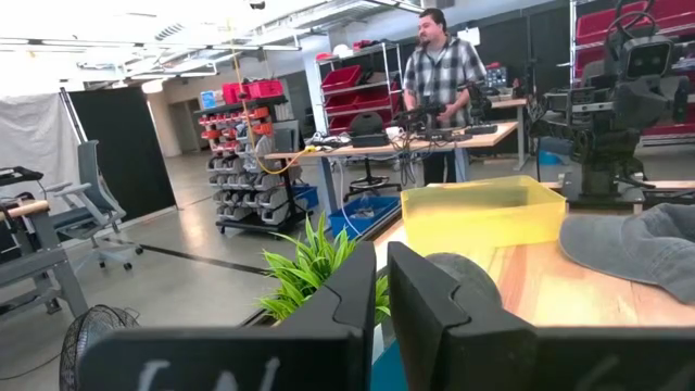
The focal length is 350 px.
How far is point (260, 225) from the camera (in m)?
3.710
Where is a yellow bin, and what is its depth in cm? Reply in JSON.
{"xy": [501, 212], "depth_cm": 57.9}
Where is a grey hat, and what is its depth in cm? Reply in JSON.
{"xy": [635, 248], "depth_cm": 46.4}
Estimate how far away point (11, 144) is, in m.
3.398
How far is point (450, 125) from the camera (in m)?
2.591
